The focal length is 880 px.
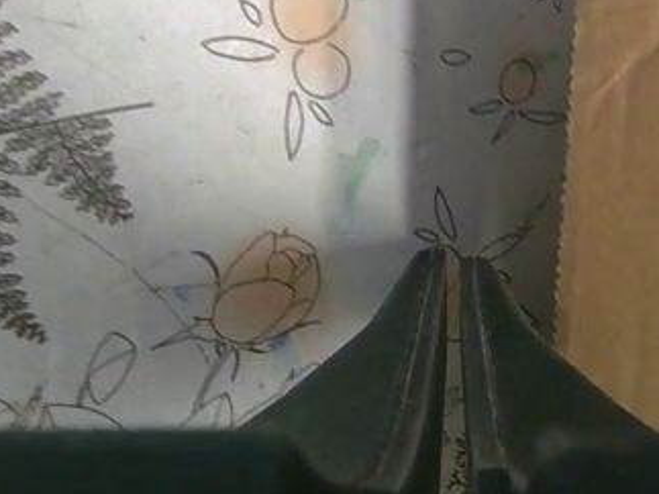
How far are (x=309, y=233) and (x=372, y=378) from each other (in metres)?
0.051

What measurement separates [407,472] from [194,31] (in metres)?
0.082

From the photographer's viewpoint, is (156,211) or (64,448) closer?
(64,448)

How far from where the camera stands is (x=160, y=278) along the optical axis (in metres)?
0.132

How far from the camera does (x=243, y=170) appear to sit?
0.134 metres

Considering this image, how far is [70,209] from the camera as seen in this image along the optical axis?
0.125 meters

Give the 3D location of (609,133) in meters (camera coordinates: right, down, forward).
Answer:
(0.040, -0.016, 0.120)

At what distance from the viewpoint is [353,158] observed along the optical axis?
0.467ft

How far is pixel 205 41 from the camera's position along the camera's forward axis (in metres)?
0.127

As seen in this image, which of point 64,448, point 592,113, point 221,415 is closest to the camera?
point 64,448

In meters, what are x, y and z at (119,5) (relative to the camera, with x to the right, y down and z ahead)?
(-0.028, -0.033, 0.121)

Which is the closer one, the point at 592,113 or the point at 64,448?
the point at 64,448

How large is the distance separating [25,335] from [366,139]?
5.7cm

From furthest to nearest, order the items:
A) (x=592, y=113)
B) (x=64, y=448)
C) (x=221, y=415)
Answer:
(x=221, y=415) → (x=592, y=113) → (x=64, y=448)

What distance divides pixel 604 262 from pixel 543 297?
0.144 ft

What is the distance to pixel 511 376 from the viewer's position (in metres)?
0.091

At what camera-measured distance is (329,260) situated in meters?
0.144

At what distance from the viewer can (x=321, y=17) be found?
134mm

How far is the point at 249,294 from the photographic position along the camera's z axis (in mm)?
139

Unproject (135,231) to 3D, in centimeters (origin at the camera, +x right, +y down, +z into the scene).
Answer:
(-2.6, -0.3, 12.9)

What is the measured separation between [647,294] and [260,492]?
0.331ft

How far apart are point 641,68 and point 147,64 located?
68 millimetres
